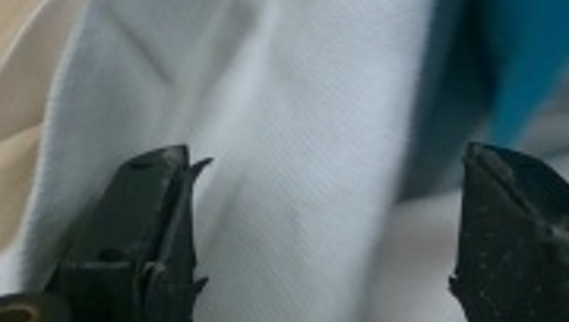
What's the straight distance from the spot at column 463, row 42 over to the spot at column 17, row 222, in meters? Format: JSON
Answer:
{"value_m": 0.120}
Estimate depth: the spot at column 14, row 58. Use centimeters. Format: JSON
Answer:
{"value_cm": 18.1}
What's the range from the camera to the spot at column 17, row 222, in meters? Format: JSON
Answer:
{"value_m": 0.176}
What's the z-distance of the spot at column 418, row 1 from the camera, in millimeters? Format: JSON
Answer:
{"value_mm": 145}
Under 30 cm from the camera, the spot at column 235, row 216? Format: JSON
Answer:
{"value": true}
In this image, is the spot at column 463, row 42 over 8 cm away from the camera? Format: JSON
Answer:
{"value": true}
